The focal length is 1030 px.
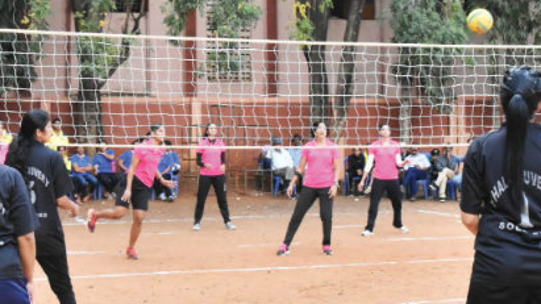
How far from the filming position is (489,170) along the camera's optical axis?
14.7 feet

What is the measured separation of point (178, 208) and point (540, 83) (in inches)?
598

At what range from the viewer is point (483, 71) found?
22950 mm

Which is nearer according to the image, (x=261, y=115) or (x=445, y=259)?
(x=445, y=259)

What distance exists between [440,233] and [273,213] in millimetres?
4065

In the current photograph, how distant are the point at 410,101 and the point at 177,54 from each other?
5074 millimetres

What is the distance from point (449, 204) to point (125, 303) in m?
12.4

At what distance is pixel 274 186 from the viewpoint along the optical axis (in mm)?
21874

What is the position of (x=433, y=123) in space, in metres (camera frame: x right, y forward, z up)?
(3.52, 22.38, 0.63)

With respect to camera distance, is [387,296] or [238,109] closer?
[387,296]

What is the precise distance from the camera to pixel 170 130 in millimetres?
20833

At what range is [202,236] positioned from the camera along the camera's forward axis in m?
15.2

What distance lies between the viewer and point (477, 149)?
4522mm

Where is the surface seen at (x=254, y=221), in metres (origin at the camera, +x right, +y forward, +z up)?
(-0.27, 17.34, -1.18)

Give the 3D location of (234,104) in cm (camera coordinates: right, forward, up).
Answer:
(-72, 2078, 96)

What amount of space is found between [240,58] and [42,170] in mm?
13016

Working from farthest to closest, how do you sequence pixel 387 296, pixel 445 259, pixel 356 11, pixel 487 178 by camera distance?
pixel 356 11
pixel 445 259
pixel 387 296
pixel 487 178

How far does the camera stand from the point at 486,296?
440 centimetres

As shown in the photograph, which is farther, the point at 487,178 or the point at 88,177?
the point at 88,177

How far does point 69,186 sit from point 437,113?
16.0 metres

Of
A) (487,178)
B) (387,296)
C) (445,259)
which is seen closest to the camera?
(487,178)

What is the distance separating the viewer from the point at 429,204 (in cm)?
2080

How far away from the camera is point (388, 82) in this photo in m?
22.7
